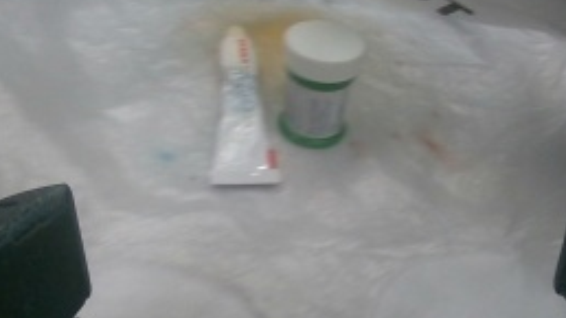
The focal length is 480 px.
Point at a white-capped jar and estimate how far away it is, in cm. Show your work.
Location: (325, 49)
Edges: (317, 145), (327, 23)
Span in pixels = √((327 − 317)² + (145 − 23)²) = 122 px
Real span ≈ 6.3 cm
Distance from the camera = focal length × real span / span in pixels = 480 × 6.3 / 122 = 24.8 cm
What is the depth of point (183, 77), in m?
0.289
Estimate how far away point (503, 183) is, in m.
0.262
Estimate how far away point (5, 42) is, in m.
0.286
